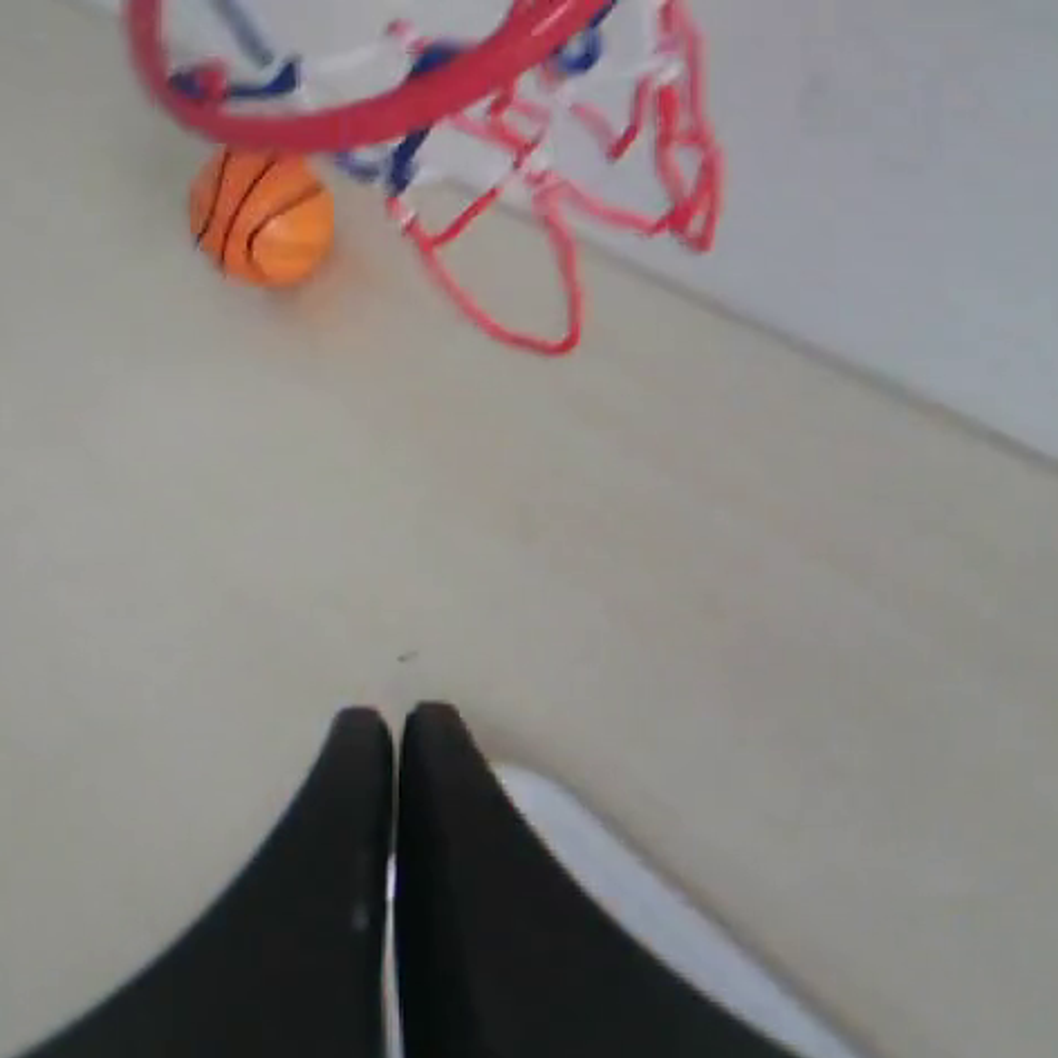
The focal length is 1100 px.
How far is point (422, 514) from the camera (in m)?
0.38
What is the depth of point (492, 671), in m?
0.34
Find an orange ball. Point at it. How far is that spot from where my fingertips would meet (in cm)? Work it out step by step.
Where the fingertips would meet: pixel (397, 786), depth: about 12.0 cm
Orange ball: pixel (263, 218), depth: about 45.0 cm
Ahead = object depth - fingertip depth = 45.0 - 12.0 = 33.0 cm
Right of the fingertips: about -5.6 cm
Down from the fingertips: about -14.3 cm
Total distance = sqrt(ahead^2 + right^2 + down^2) = sqrt(33.0^2 + (-5.6)^2 + (-14.3)^2) = 36.4 cm
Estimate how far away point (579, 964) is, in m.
0.07
